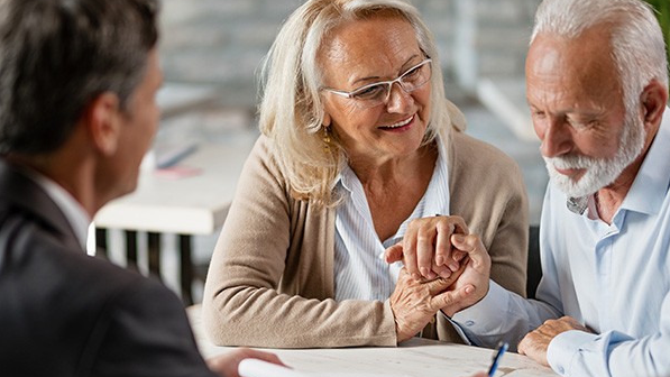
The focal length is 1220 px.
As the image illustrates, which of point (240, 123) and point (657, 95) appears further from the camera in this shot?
point (240, 123)

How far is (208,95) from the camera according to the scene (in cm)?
444

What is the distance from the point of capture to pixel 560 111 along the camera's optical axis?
1.79 metres

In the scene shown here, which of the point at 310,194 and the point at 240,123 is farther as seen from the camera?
the point at 240,123

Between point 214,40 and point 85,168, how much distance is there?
3465 millimetres

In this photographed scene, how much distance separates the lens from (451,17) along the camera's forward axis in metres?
4.62

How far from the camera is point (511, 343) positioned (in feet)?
6.71

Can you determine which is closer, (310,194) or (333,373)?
(333,373)

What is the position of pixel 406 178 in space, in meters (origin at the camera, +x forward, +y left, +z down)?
(2.24, -0.13, -0.02)

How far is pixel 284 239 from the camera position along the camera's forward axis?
7.03 feet

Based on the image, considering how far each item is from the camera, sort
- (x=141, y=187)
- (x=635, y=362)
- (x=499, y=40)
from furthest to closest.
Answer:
1. (x=499, y=40)
2. (x=141, y=187)
3. (x=635, y=362)

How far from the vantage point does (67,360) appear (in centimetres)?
119

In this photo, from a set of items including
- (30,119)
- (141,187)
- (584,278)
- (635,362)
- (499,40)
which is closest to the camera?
(30,119)

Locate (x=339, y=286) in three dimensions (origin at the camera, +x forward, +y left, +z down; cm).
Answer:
(218, -1, 18)

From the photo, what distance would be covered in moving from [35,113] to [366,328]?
2.81 feet

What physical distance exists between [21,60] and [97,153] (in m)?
0.13

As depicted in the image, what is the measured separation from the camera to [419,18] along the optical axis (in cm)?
221

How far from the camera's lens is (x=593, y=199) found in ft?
6.39

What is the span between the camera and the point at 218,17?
15.4 ft

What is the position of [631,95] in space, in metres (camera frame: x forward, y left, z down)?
(1.77, -0.43, -0.13)

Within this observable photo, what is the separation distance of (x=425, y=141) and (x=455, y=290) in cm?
36

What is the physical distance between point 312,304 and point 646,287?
0.54 meters

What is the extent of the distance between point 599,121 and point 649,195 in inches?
5.6
